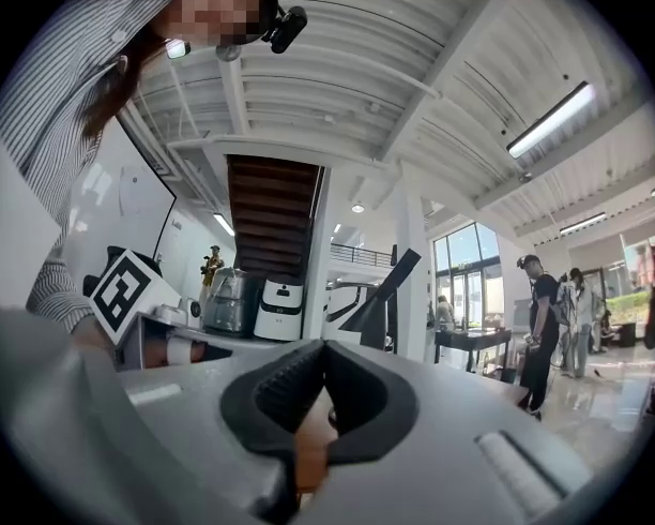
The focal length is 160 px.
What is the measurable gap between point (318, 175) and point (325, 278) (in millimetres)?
1441

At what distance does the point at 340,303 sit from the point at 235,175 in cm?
228.9

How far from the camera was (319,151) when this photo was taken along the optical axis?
159.9 centimetres

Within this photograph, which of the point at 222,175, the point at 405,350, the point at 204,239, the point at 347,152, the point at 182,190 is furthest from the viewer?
the point at 204,239

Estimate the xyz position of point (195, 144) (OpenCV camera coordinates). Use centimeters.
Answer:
(-164.6, -146.9, 139.4)

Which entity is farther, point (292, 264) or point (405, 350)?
point (292, 264)

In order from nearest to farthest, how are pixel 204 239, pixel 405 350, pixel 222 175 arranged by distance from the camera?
pixel 405 350
pixel 222 175
pixel 204 239

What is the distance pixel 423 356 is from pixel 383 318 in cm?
139.5

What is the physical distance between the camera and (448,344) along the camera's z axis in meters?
1.40

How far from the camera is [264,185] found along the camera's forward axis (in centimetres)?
209.6

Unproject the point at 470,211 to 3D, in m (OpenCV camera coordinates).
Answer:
(2.389, -0.841, 2.122)

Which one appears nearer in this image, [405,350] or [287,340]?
[405,350]

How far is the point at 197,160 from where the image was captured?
174.1 cm

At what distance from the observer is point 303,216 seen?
2586 millimetres

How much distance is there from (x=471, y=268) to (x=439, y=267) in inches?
71.83

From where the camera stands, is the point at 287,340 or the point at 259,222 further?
the point at 259,222

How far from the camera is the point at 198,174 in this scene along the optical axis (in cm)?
190.5

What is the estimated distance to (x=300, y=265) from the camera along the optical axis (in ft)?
10.66

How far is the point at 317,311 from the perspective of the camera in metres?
1.46

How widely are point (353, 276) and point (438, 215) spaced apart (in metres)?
4.76

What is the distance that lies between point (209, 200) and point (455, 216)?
8.59 metres

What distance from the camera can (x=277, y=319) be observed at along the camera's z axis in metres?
1.94

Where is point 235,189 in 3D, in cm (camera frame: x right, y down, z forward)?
(-138.6, -110.9, 213.3)
